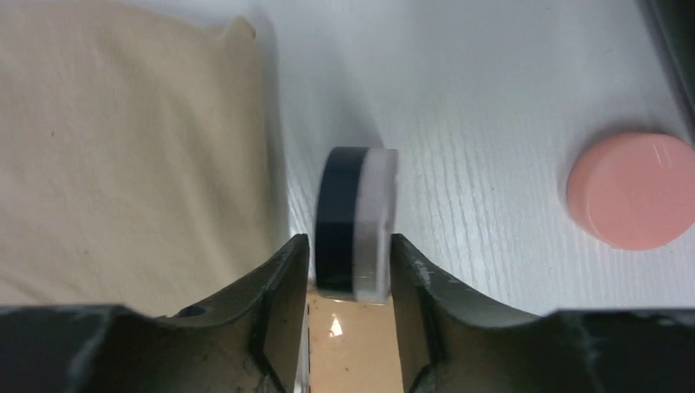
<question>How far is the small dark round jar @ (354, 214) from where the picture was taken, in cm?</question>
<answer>12.3 centimeters.</answer>
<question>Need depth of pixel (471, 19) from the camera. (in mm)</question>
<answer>159 millimeters.</answer>
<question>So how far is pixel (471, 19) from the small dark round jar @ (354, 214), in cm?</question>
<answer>10.8 centimeters.</answer>
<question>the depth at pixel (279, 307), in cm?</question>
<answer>8.6 centimeters.</answer>
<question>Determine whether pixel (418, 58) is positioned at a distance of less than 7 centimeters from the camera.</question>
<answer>Nope.</answer>
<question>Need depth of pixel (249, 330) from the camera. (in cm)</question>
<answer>6.4 centimeters.</answer>
